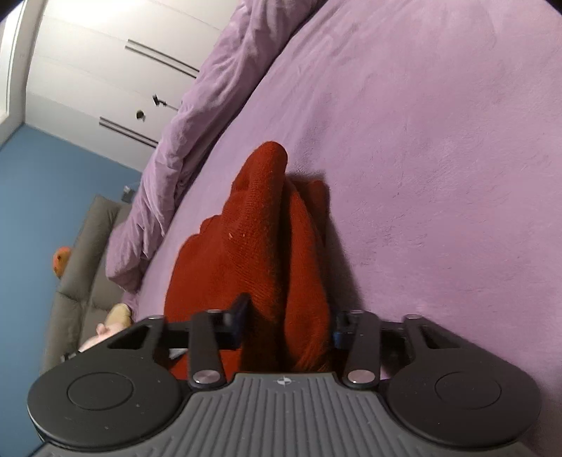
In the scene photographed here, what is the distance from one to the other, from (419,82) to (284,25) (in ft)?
1.696

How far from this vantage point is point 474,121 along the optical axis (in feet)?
0.322

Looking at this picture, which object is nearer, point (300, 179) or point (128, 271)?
point (300, 179)

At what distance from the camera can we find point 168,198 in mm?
858

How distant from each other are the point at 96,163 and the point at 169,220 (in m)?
1.864

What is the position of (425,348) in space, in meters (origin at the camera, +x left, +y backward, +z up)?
(-0.041, -0.064, -0.032)

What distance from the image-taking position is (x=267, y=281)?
0.130 metres

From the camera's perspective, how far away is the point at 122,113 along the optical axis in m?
1.767

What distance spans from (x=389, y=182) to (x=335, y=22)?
0.331 m

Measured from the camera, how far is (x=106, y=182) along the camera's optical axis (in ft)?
6.560

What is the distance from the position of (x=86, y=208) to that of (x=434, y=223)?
2.394 m

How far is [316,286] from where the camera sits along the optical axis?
0.121 meters

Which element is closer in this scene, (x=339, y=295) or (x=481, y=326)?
(x=481, y=326)

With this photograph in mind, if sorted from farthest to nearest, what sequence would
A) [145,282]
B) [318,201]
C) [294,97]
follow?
[145,282], [294,97], [318,201]

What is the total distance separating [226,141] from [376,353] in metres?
0.606

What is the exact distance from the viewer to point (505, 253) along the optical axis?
74mm

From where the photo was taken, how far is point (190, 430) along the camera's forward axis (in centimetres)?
3.8

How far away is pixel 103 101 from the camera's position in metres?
1.623

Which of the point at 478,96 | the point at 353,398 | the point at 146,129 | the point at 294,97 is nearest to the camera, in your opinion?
the point at 353,398

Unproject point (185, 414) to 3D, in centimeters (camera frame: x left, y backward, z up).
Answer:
(2.0, -4.2, -3.6)

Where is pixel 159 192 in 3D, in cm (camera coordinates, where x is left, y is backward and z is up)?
(43.9, -83.3, 16.5)

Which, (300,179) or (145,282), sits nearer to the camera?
(300,179)

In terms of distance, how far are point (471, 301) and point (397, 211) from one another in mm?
63
